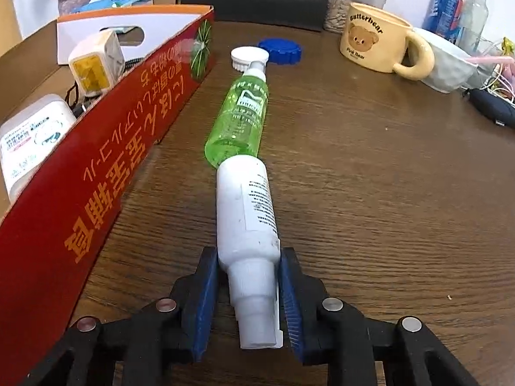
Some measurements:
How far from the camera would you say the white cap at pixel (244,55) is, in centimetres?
25.8 cm

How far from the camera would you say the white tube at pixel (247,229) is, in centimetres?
11.0 cm

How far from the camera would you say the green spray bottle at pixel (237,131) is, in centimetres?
15.5 cm

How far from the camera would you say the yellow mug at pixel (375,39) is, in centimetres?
27.6 cm

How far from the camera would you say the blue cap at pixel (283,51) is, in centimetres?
27.7 cm

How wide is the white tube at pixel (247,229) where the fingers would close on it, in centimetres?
2.6 cm

